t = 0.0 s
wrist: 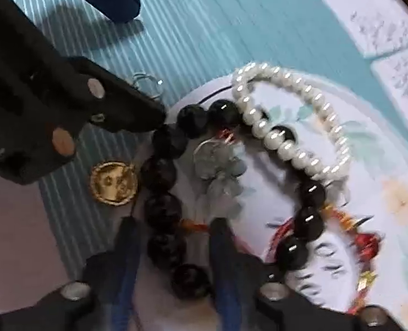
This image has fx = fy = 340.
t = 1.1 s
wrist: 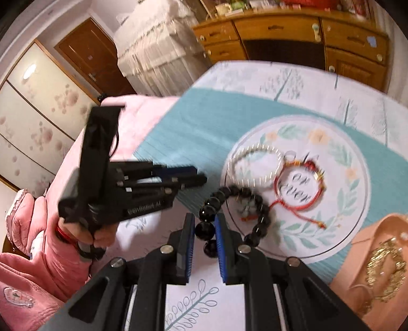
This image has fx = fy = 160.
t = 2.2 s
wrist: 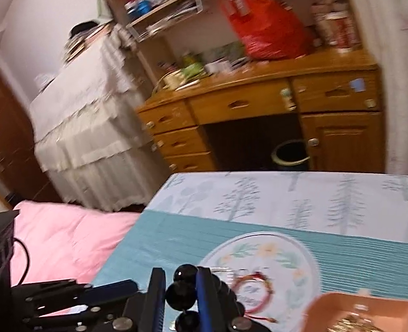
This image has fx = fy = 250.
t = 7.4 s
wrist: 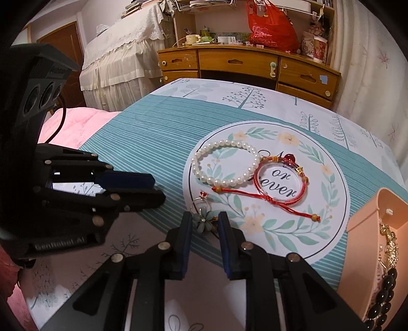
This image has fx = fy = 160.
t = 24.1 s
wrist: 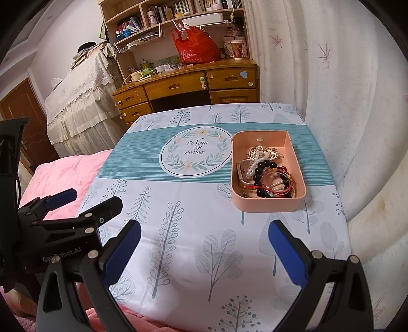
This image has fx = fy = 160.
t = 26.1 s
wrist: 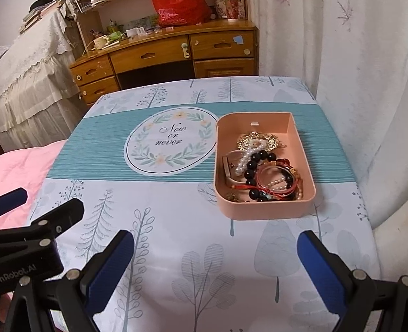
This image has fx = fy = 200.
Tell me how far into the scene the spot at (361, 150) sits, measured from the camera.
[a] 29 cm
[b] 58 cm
a
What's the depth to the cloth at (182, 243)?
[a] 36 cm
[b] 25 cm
b
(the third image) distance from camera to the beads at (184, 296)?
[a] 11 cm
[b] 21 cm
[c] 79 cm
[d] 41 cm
a
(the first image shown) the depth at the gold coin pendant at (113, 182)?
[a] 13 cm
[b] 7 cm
a
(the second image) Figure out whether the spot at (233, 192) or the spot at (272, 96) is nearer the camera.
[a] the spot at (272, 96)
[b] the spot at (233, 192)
b
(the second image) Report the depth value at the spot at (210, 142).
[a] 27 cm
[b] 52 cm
a
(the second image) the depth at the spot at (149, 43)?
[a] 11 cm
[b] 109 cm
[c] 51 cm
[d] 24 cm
b
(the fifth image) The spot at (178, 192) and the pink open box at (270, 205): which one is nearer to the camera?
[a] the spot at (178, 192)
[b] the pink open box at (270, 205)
b
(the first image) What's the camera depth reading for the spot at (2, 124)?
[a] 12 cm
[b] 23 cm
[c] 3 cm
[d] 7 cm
d
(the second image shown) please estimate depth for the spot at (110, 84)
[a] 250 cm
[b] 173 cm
a
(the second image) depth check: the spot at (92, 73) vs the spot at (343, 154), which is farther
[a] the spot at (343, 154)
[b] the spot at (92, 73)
b
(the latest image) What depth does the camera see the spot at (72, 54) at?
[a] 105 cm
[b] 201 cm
a
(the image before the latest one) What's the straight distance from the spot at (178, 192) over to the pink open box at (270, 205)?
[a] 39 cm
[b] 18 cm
b
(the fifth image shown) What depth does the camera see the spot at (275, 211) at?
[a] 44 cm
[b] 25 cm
b
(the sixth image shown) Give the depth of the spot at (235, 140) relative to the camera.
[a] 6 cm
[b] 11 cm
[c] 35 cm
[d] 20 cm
c
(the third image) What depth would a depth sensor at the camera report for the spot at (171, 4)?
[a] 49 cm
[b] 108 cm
b
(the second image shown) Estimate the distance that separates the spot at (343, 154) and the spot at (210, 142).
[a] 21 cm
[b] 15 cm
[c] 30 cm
a
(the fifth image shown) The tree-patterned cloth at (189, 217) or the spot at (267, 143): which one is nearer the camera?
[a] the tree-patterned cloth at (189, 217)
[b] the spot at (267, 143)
a
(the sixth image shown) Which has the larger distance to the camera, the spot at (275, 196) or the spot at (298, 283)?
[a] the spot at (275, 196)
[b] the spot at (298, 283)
a
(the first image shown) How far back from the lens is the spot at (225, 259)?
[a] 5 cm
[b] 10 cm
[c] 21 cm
b
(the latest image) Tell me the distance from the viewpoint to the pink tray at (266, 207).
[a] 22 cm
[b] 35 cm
a
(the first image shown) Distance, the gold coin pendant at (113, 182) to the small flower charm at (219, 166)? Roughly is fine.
5 cm
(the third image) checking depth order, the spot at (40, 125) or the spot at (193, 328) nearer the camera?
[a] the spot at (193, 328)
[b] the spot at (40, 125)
a
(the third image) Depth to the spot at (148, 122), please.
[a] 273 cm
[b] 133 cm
b
